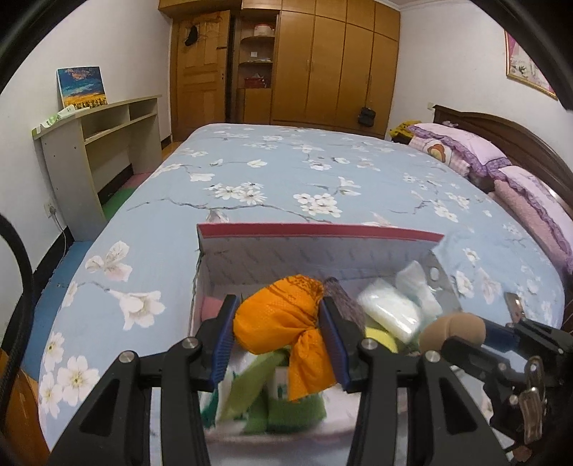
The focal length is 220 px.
> For this image, determine the depth of the open box seen at x=322, y=233. Report lengths in m. Digits only.
0.201
> Would the spot at pixel x=249, y=184 be more than 1 m from the camera in this shot? (Y/N)
N.
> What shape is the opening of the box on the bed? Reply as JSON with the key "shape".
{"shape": "rectangular"}
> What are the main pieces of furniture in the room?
A bed, a wooden wardrobe and a shelf unit
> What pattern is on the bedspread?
It has white flowers and thin brown branches on a pale blue background.
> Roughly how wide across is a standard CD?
About 12 centimetres
